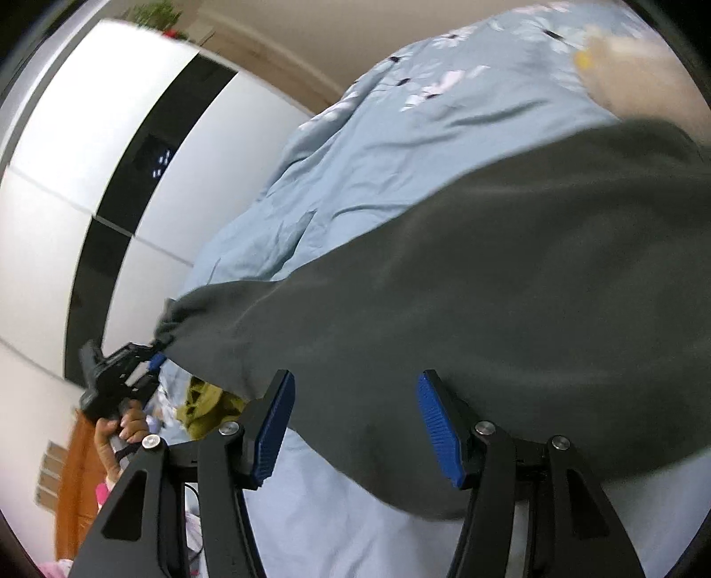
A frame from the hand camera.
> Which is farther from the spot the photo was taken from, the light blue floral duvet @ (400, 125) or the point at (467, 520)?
The light blue floral duvet @ (400, 125), by depth.
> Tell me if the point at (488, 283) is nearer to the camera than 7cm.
no
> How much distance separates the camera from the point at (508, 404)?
Close to 10cm.
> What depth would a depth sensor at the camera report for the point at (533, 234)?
Approximately 11cm.
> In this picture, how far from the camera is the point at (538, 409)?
Close to 9cm.
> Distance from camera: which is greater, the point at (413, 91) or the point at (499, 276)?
The point at (413, 91) is further.
